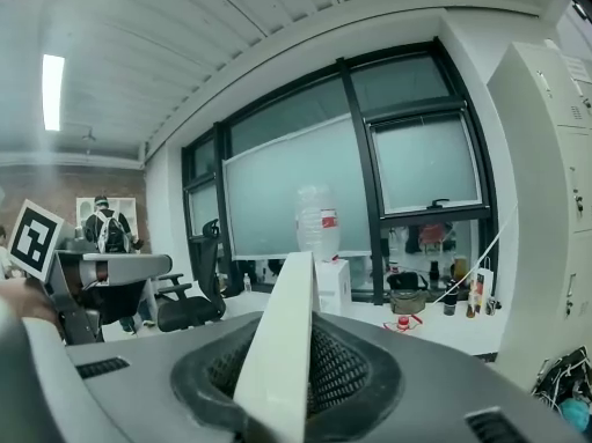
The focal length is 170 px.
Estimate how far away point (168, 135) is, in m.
2.162
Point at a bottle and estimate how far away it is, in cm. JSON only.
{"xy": [316, 221], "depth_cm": 93.9}
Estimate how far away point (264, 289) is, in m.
1.897
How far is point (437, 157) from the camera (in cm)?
105.2
